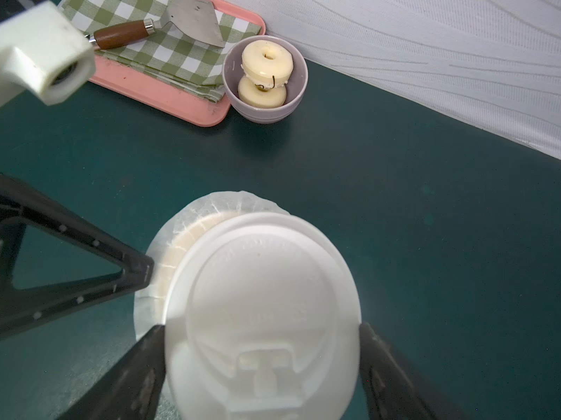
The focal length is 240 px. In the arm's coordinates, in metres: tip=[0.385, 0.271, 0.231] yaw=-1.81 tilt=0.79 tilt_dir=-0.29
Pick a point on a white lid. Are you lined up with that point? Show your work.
White lid: at (259, 309)
Where the gripper would land if it went straight down: (254, 340)
Gap right in the picture ≈ 0.002 m
Gap up in the picture ≈ 0.011 m
Picture right, in the arm's axes = (cos(yaw), sin(yaw)) = (cos(-1.81), sin(-1.81)) = (-0.237, -0.972)
Picture up, in the arm's axes = (-sin(yaw), cos(yaw)) = (0.972, -0.237)
Move = gap right · picture right + gap up · picture up = 0.002 · (-0.237, -0.972) + 0.011 · (0.972, -0.237) = (0.010, -0.005) m
New position = tip + move = (0.385, 0.271) + (0.010, -0.005) = (0.395, 0.266) m
Distance to move = √(0.010² + (-0.005)²) = 0.011 m
Lined up (within 0.02 m)? 0.011 < 0.02, so yes
